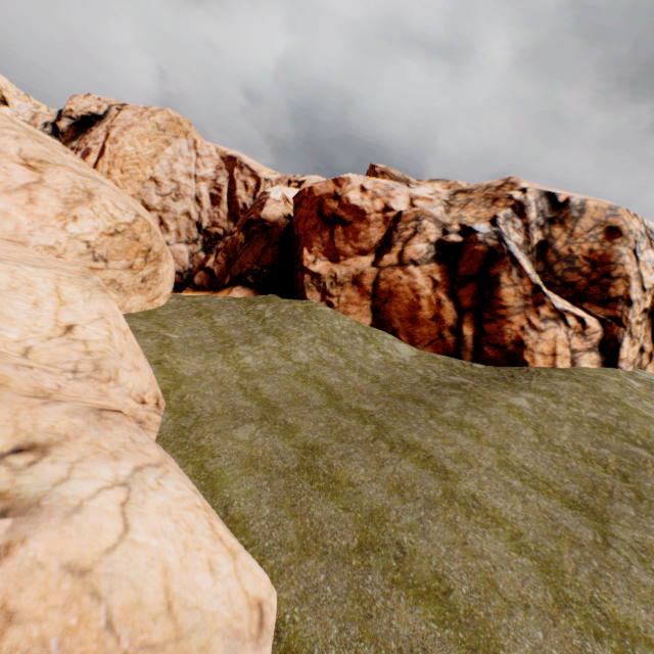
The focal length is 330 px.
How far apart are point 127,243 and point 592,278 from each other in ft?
97.4

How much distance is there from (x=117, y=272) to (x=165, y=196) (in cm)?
3839

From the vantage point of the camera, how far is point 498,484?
10.3m

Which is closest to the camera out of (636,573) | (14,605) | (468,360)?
(14,605)

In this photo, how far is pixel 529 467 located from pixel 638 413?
9160 mm

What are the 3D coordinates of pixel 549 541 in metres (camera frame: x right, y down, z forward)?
(5.83, 5.62, 8.58)

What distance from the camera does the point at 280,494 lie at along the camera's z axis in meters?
8.89

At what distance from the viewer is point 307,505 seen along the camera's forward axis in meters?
8.60

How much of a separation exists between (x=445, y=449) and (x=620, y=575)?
496 centimetres

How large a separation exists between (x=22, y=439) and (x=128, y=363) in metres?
6.12

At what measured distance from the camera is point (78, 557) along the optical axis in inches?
177

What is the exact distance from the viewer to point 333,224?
26969mm

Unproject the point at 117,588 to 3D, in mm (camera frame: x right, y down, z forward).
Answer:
(-2953, 3671, 4598)

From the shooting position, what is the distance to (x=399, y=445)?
453 inches

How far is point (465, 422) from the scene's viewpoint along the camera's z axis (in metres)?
13.5

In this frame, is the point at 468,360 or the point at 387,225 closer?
the point at 468,360

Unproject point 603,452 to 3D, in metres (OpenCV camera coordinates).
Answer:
(10.78, 4.88, 12.76)

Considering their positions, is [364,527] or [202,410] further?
[202,410]

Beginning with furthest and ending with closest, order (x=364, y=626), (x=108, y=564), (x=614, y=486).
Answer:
(x=614, y=486) > (x=364, y=626) > (x=108, y=564)

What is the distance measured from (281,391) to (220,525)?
26.6 feet

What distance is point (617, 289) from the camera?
2128cm

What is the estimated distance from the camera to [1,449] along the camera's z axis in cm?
517

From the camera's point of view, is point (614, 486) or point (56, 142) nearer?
point (614, 486)
